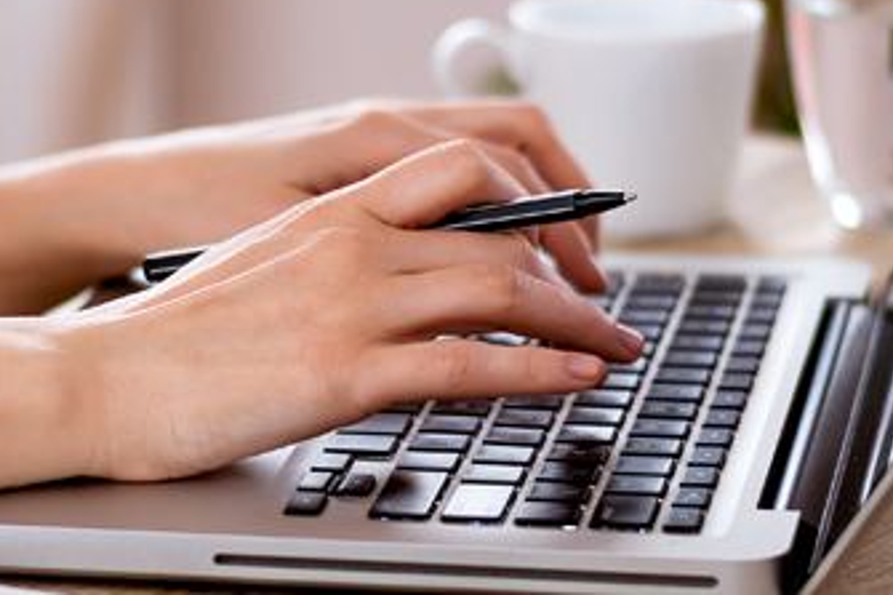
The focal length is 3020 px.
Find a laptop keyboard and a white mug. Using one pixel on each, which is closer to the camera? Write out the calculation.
Laptop keyboard: at (579, 433), depth: about 78.8 cm
White mug: at (633, 89), depth: about 105.2 cm
Comparison: 78.8 < 105.2
Closer to the camera: laptop keyboard
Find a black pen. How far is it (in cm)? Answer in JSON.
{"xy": [454, 222], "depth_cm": 80.7}
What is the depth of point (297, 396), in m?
0.764
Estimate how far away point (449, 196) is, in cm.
79.8
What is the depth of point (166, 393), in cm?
76.6
